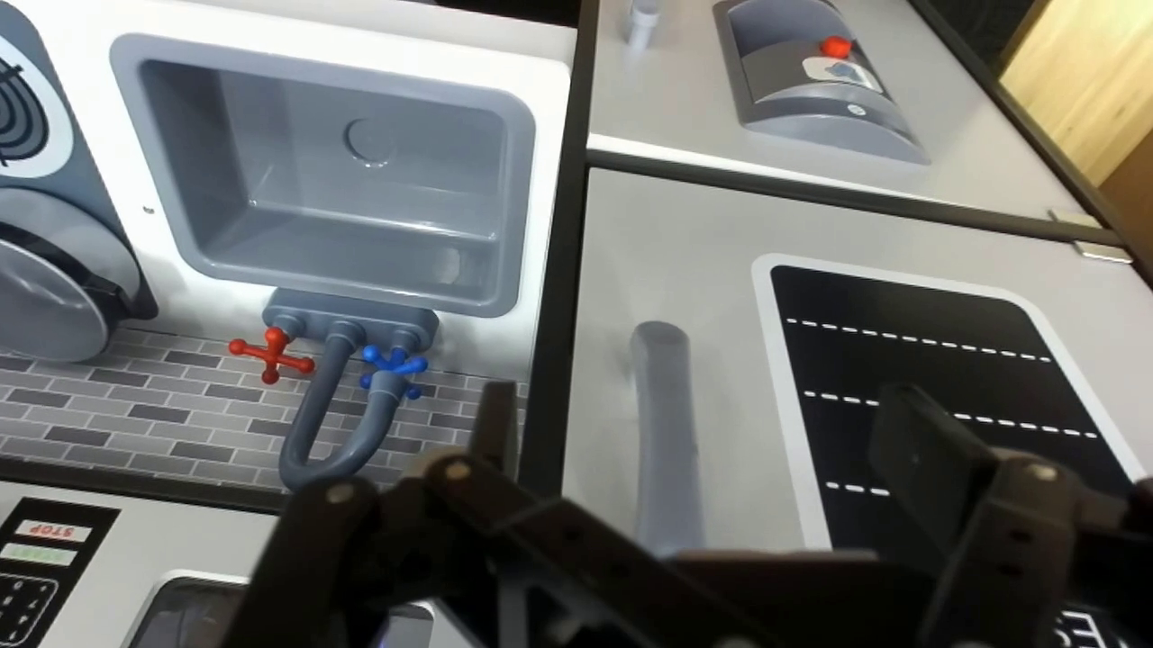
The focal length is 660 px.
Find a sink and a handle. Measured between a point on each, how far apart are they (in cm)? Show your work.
Sink: at (342, 198), depth ≈ 53.8 cm
Handle: at (667, 441), depth ≈ 18.6 cm
Offset in the image plane ≈ 25.5 cm
Depth offset = 53.8 − 18.6 = 35.2 cm
Straight-line distance = √(offset in the image plane² + depth offset²) = √(25.5² + 35.2²) = 43.5 cm
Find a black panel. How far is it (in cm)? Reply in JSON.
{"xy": [955, 372], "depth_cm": 25.7}
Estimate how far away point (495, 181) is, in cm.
51.6
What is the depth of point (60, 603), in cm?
30.1
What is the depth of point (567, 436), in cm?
21.5
